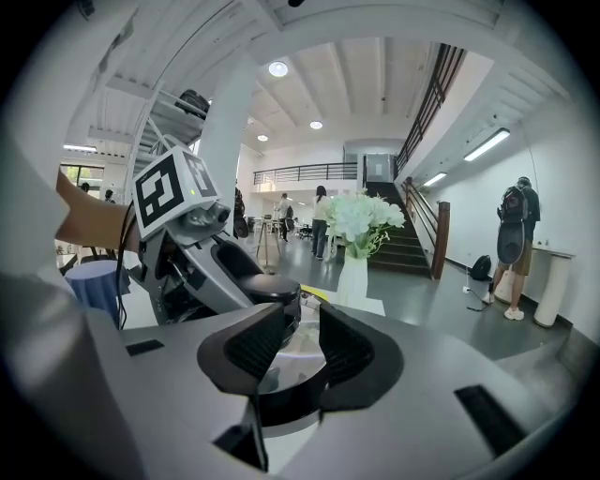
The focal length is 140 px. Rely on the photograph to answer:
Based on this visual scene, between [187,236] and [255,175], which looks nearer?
[187,236]

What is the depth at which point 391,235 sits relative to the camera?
280.2cm

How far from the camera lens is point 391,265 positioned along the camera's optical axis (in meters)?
2.21

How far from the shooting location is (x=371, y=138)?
5311 millimetres

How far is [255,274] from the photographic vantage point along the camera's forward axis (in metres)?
0.19

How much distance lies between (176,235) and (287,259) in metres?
2.78

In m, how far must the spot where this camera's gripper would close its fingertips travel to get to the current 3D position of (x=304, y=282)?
1.84

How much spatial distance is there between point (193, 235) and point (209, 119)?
4.175 feet

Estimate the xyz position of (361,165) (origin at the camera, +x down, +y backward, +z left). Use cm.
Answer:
(-119.3, -222.9, -102.5)

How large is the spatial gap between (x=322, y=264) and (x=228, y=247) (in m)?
2.51

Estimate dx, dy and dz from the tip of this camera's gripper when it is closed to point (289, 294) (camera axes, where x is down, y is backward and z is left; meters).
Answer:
(0.008, -0.028, 0.006)

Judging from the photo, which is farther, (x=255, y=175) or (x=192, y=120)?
(x=255, y=175)

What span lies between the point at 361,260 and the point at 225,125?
1237 mm

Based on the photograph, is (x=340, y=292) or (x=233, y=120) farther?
(x=233, y=120)

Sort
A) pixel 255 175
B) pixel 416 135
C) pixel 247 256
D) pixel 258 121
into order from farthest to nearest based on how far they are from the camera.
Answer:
pixel 255 175, pixel 258 121, pixel 416 135, pixel 247 256

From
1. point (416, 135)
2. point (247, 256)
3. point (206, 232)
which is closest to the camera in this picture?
point (206, 232)

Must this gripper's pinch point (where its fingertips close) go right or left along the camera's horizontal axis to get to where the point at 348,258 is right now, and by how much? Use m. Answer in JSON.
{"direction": "right", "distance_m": 0.113}

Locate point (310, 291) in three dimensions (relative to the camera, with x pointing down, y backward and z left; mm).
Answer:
(197, -466, -28)

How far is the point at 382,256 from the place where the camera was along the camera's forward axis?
7.987 feet

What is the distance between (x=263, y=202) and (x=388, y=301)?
744.7 centimetres

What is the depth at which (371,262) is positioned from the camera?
2.36m

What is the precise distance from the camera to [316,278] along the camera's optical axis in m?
1.96

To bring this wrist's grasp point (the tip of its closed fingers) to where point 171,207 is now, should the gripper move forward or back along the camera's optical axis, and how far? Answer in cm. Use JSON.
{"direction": "back", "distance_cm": 2.0}

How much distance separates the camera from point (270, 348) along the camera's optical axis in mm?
94

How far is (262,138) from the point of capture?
6323 millimetres

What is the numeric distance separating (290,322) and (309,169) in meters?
7.20

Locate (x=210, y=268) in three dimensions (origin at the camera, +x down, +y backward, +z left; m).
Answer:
(0.030, -0.109, 0.080)
